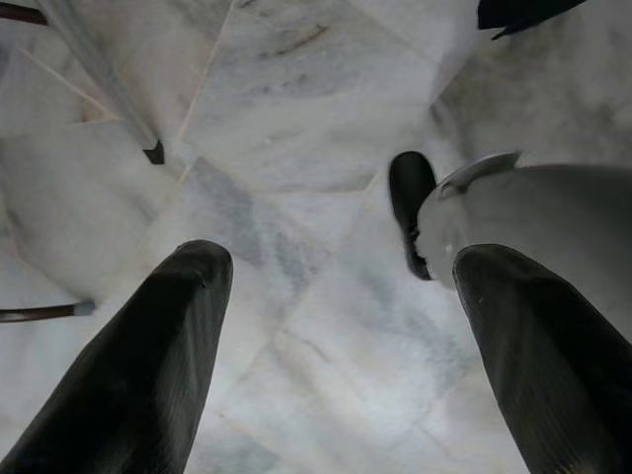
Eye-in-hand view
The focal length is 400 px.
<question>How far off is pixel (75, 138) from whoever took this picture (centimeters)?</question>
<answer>The camera is 64.7 centimeters from pixel (75, 138).</answer>
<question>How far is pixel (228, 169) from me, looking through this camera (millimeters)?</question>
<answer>About 630 millimeters from the camera.</answer>
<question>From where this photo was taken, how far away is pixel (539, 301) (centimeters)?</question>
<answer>I'd say 7.0 centimeters.</answer>
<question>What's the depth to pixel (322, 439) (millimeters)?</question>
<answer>658 millimeters.</answer>
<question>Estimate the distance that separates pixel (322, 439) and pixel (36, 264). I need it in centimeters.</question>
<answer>Somewhere around 56.8 centimeters.</answer>
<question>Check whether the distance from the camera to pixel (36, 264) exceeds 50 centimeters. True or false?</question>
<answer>true</answer>
